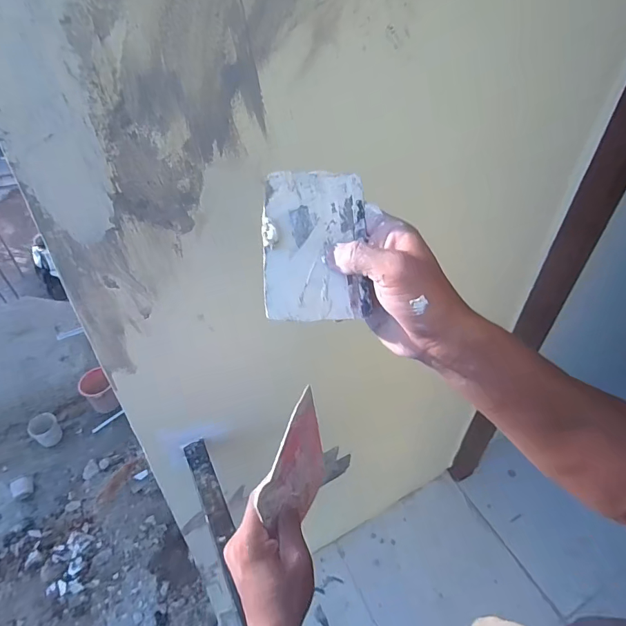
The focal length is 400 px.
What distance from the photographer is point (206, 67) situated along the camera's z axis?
347 mm

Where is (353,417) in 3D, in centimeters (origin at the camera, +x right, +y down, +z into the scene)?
(14.7, 37.6, 152.4)

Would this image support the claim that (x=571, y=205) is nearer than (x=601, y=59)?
No

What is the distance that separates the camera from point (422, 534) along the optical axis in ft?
4.811

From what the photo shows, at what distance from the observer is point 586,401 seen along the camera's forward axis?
0.318 meters

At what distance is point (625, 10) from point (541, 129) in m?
0.207

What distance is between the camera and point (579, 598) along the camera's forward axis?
52.01 inches

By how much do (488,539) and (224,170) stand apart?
5.108 ft

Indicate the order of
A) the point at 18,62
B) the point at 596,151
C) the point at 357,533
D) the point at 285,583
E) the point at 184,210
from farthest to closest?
the point at 357,533, the point at 596,151, the point at 184,210, the point at 285,583, the point at 18,62

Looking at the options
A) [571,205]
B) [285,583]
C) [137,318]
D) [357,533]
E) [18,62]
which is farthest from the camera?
[357,533]

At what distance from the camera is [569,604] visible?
1316 millimetres

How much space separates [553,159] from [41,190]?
88.7 cm

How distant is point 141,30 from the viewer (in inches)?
12.05

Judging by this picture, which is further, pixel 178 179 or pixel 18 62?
pixel 178 179

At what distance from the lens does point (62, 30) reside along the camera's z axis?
281 mm

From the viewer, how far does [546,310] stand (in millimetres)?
1002

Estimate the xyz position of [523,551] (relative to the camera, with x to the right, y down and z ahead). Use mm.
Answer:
(697, 781, 1426)

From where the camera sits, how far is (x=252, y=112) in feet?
1.296

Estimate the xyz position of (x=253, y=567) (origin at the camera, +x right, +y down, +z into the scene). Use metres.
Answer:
(-0.053, 0.221, 0.369)

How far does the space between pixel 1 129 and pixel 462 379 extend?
41.3 centimetres

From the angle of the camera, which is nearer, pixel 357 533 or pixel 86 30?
pixel 86 30

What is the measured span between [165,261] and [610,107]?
0.797 m

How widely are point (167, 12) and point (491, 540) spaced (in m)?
1.700
